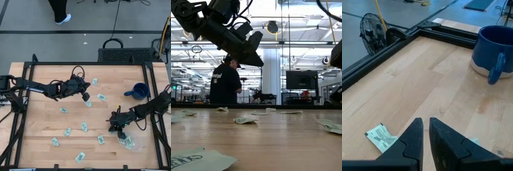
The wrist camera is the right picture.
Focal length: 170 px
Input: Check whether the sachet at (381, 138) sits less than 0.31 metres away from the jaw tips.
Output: Yes
